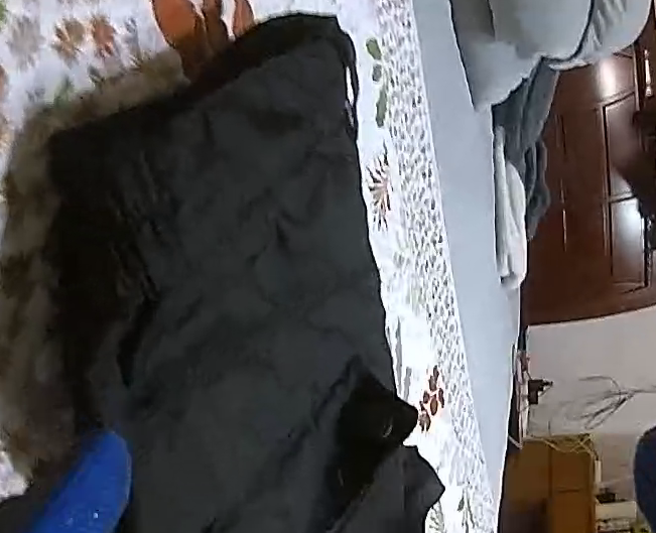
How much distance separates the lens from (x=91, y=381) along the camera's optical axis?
136 millimetres

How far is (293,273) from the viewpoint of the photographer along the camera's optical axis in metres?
0.214

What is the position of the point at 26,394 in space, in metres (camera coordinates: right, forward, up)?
(-0.079, 0.147, -0.033)

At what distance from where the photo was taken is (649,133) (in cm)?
194.1

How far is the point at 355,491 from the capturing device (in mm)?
243

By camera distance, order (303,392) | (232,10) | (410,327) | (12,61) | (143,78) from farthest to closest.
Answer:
1. (410,327)
2. (232,10)
3. (303,392)
4. (143,78)
5. (12,61)

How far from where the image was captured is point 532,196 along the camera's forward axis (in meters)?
1.669

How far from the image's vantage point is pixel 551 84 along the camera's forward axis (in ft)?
5.047

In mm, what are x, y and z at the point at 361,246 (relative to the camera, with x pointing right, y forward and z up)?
(14, 264, 9)

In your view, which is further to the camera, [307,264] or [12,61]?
[307,264]

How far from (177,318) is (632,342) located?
102.20 inches

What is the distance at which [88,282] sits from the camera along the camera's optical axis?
143 millimetres

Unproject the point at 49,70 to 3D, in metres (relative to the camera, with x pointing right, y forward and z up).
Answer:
(-0.074, 0.146, 0.051)

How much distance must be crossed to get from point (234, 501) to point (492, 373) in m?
1.208

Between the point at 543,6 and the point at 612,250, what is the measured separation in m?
1.321

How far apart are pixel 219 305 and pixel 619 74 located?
6.787 ft

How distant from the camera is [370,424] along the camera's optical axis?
25.6 cm

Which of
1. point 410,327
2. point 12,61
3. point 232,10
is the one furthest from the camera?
point 410,327

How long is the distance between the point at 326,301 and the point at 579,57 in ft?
3.728

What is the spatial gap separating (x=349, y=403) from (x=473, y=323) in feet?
2.866

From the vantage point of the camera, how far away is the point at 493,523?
1.101 meters

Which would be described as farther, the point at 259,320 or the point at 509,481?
the point at 509,481

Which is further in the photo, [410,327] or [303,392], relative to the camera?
[410,327]
